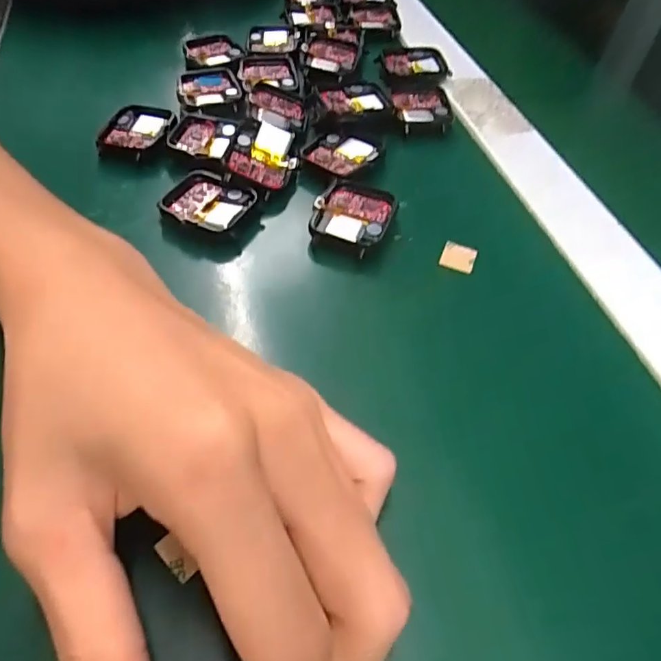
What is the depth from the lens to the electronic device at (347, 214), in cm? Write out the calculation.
Edges: (313, 205), (389, 225)
Real size across the view ≈ 3.9 cm
Size in the image = sqrt((389 - 313)^2 + (225 - 205)^2) = 79 px
Focal length ≈ 530 px
Distance from the camera = focal length * real size / size in the image = 530 * 3.9 / 79 = 26.2 cm
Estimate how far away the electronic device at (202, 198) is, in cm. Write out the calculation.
Edges: (158, 207), (257, 197)
Real size across the view ≈ 5.0 cm
Size in the image = sqrt((257 - 158)^2 + (207 - 197)^2) = 100 px
Distance from the camera = focal length * real size / size in the image = 530 * 5.0 / 100 = 26.5 cm
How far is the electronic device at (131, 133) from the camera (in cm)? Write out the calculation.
Edges: (98, 154), (176, 117)
Real size across the view ≈ 5.0 cm
Size in the image = sqrt((176 - 98)^2 + (154 - 117)^2) = 86 px
Distance from the camera = focal length * real size / size in the image = 530 * 5.0 / 86 = 30.8 cm
